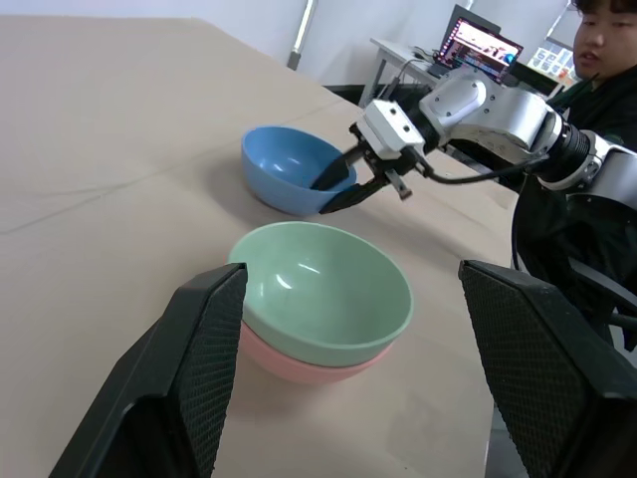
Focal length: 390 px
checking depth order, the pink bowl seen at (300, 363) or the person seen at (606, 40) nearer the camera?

the pink bowl

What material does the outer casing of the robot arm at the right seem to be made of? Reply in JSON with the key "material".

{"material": "metal"}

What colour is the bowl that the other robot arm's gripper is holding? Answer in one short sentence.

The bowl it is holding is blue.

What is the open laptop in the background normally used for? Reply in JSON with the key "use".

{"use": "computing tasks such as browsing, writing or running software"}

